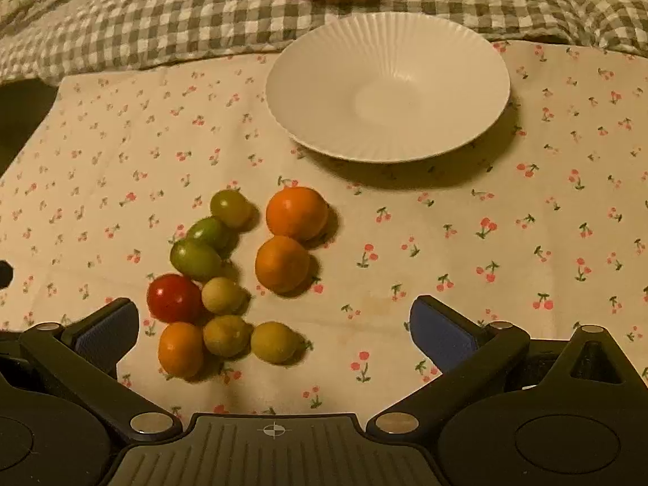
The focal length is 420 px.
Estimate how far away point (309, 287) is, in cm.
27.3
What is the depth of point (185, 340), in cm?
24.1
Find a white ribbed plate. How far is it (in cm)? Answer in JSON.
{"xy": [379, 86], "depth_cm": 37.7}
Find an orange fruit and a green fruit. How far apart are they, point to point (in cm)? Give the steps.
Orange fruit: pixel (298, 210), depth ≈ 27.6 cm
Green fruit: pixel (192, 258), depth ≈ 26.9 cm
Gap in the image plane ≈ 7.6 cm
Depth gap = 27.6 − 26.9 = 0.7 cm
Straight-line distance = √(gap in the image plane² + depth gap²) = √(7.6² + 0.7²) = 7.6 cm
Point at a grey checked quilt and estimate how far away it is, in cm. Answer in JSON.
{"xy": [195, 5], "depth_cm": 48.1}
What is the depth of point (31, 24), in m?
0.686
